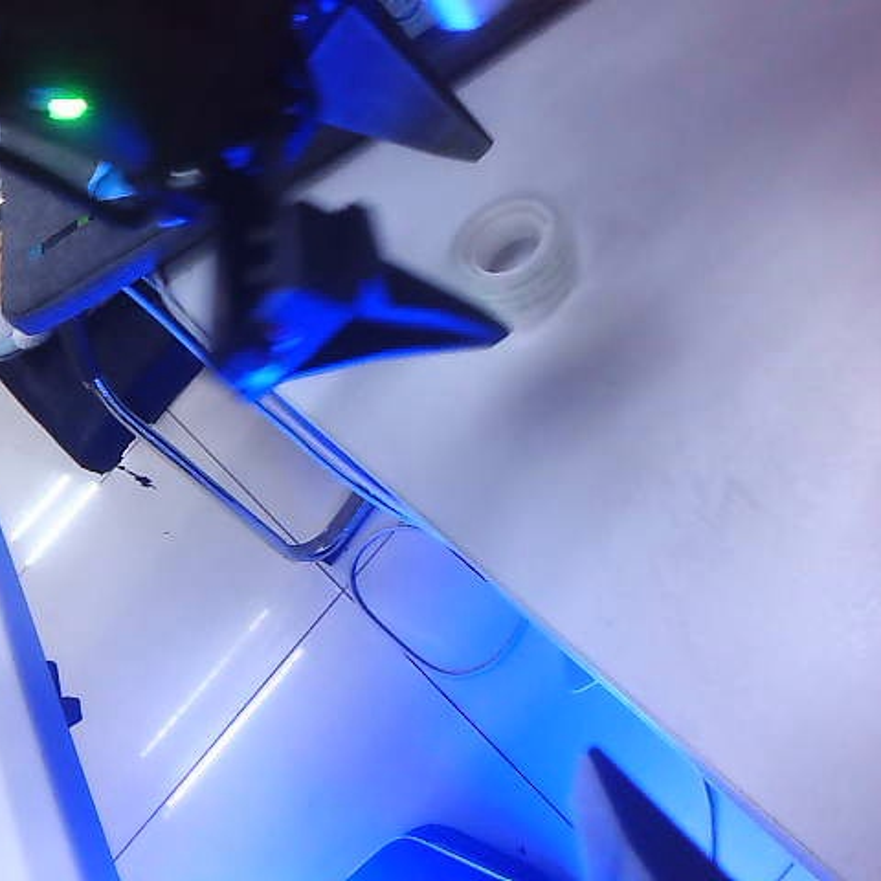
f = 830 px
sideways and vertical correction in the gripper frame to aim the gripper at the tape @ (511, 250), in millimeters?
right by 74 millimeters / down by 28 millimeters
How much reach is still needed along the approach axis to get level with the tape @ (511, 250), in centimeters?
25.9 centimeters
